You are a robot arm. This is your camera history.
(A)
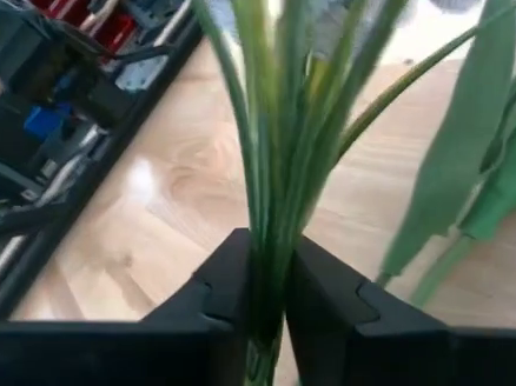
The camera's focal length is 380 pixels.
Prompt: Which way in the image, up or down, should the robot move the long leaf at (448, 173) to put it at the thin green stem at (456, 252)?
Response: down

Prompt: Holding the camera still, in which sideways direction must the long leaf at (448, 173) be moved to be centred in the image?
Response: left

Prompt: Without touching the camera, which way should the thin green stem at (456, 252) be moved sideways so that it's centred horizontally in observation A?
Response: left

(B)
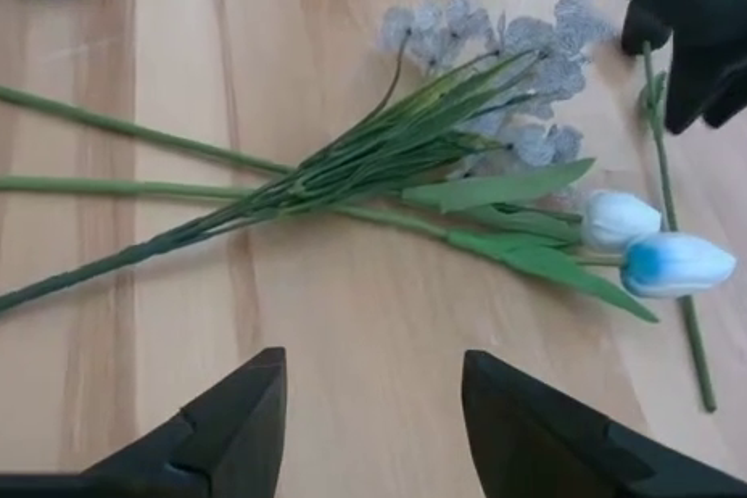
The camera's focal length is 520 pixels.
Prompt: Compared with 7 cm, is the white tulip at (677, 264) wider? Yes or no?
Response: no

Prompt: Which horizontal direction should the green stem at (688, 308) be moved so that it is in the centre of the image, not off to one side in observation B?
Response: left

